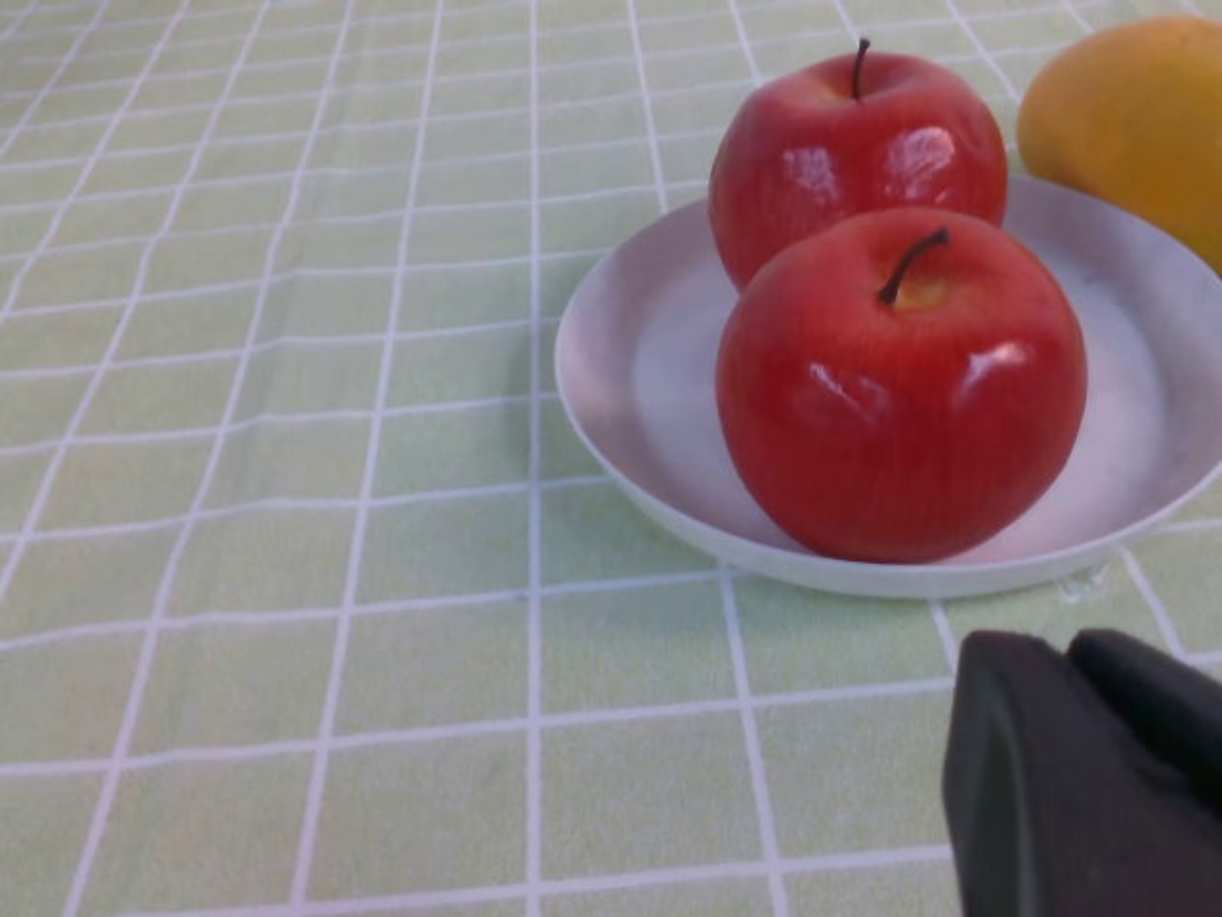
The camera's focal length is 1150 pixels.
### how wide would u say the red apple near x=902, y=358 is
Measured across, the red apple near x=902, y=358 comes to 0.078 m.

